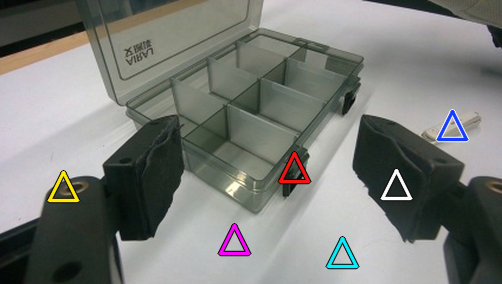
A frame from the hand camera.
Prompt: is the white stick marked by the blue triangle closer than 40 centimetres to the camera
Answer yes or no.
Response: Yes

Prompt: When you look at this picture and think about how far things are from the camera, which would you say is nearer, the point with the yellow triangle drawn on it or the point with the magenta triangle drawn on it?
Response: The point with the yellow triangle drawn on it

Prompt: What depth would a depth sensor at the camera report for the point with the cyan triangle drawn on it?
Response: Approx. 16.2 centimetres

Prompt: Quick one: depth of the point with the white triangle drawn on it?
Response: Approx. 8.3 centimetres

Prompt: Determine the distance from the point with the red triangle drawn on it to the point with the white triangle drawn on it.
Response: Approx. 8.8 centimetres

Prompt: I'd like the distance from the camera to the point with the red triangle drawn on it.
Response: Approx. 16.8 centimetres

